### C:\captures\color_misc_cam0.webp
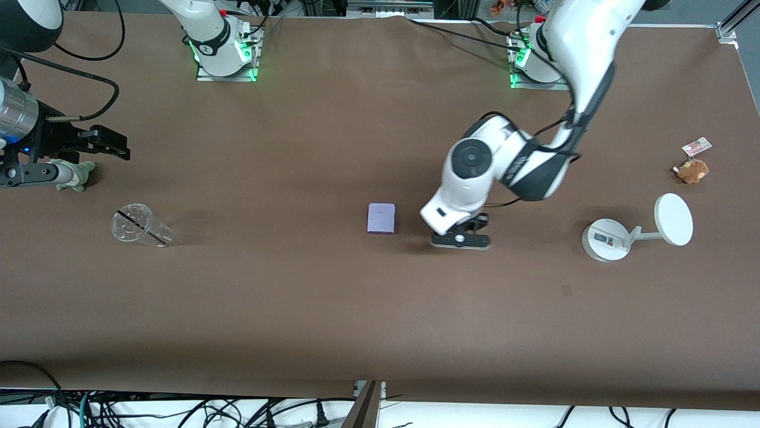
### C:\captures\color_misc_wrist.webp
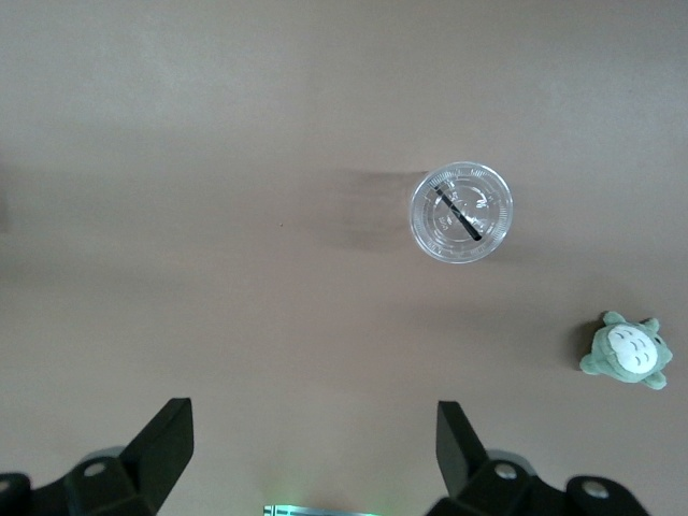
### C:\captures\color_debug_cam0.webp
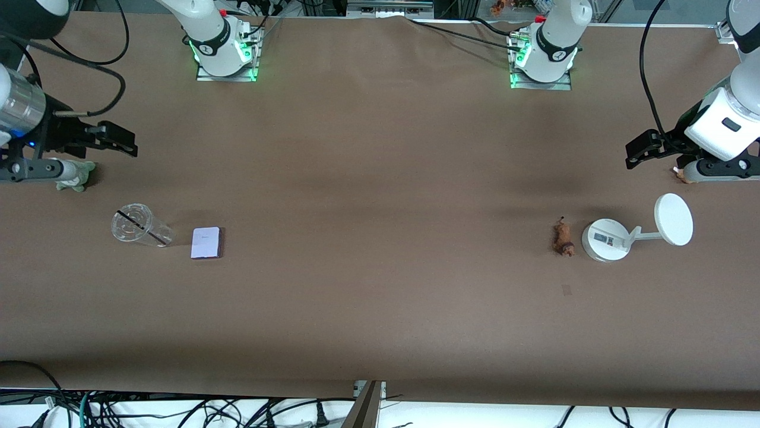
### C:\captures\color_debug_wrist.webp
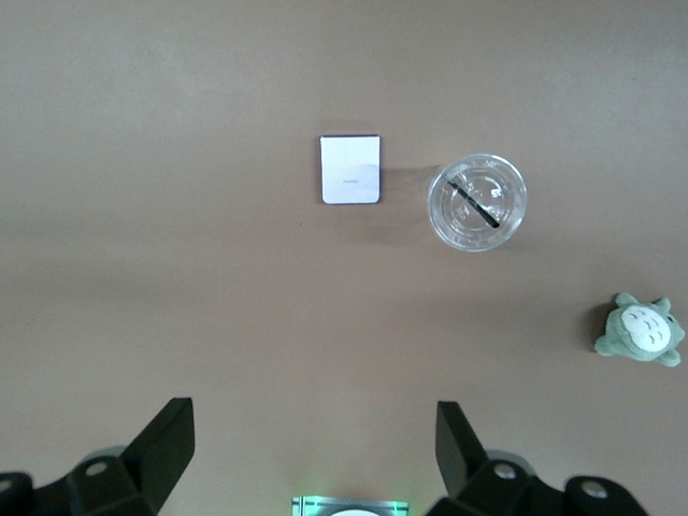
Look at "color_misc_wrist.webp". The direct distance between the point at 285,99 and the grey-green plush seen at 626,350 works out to 21.1 inches.
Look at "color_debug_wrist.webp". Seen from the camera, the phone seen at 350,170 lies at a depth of 21.3 inches.
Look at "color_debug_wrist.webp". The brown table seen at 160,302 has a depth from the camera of 23.6 inches.
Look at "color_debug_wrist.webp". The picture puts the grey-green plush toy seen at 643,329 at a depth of 21.5 inches.
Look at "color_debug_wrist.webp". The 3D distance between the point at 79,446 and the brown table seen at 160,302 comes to 11.9 inches.
